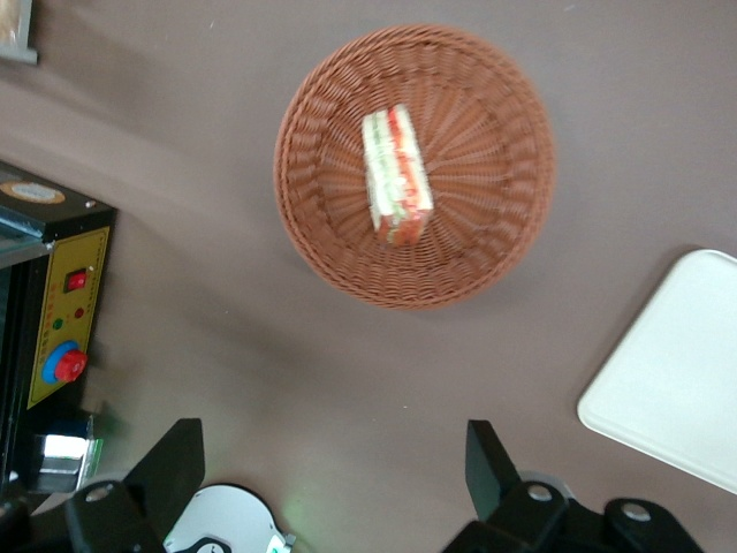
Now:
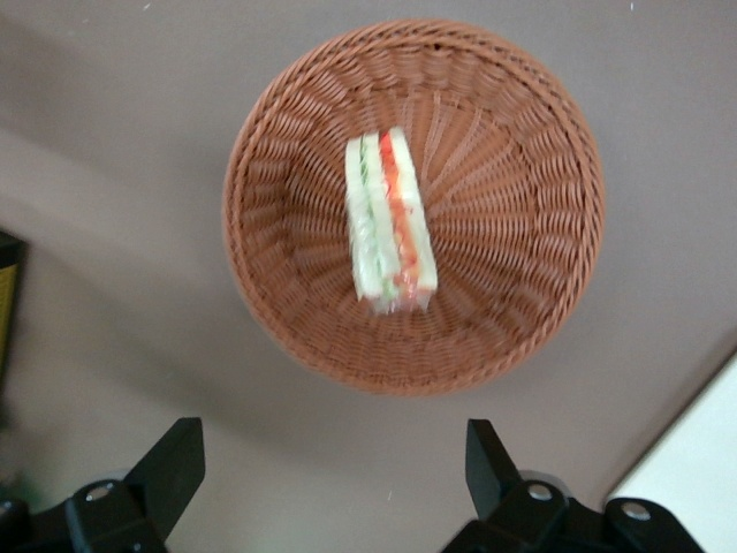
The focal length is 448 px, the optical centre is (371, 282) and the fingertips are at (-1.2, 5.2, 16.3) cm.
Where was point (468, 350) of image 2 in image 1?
[460, 272]
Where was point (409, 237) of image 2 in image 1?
[411, 177]
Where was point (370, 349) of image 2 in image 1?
[386, 276]
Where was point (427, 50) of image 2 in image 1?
[419, 46]
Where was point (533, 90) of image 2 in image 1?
[496, 71]
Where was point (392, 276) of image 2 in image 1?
[400, 201]
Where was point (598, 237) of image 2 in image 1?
[550, 178]
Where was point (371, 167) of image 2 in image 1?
[382, 132]
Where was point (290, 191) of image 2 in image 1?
[321, 158]
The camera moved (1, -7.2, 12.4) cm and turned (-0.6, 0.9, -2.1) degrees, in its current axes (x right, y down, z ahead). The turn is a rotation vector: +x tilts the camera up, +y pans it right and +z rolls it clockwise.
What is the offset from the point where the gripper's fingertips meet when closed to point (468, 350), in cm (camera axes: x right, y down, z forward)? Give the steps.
In image 1: (460, 272)
Lens distortion: small
Corrected for the turn = (460, 272) rotated by (0.6, -0.9, 2.1) degrees = (453, 270)
Parallax in y = 270 - 350 = -80 px
Pixels from centre = 270 - 282 = -12 px
Depth = (focal length × move down - pixels from centre × move ahead) / parallax = (448 × (-7.2) - (-12) × 12.4) / (-80) = (-3225.6 - (-148.8)) / (-80) = -3076.8 / (-80) = 38.5 cm
Right of the camera = (x - centre x) × depth / focal length = (468 - 371) × 38.5 / 448 = 8.3 cm
Down from the camera = (y - centre y) × depth / focal length = (350 - 282) × 38.5 / 448 = 5.8 cm
Offset = (right, down, depth) - fingertips = (8.3, 5.8, 38.5) - (-1.2, 5.2, 16.3) = (9.5, 0.6, 22.2) cm
If I closed now, would that point be between the fingertips? no
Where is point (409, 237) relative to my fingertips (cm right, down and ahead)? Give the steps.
In image 1: (411, 177)
Lens distortion: small
Corrected for the turn = (411, 177) rotated by (0.6, -0.9, 2.1) degrees = (408, 174)
Parallax in y = 174 - 237 = -63 px
Pixels from centre = 174 - 282 = -108 px
Depth = (focal length × move down - pixels from centre × move ahead) / parallax = (448 × (-7.2) - (-108) × 12.4) / (-63) = (-3225.6 - (-1339.2)) / (-63) = -1886.4 / (-63) = 29.9 cm
Right of the camera = (x - centre x) × depth / focal length = (409 - 371) × 29.9 / 448 = 2.5 cm
Down from the camera = (y - centre y) × depth / focal length = (237 - 282) × 29.9 / 448 = -3.0 cm
Offset = (right, down, depth) - fingertips = (2.5, -3.0, 29.9) - (-1.2, 5.2, 16.3) = (3.7, -8.2, 13.6) cm
If I closed now, would that point be between the fingertips? no
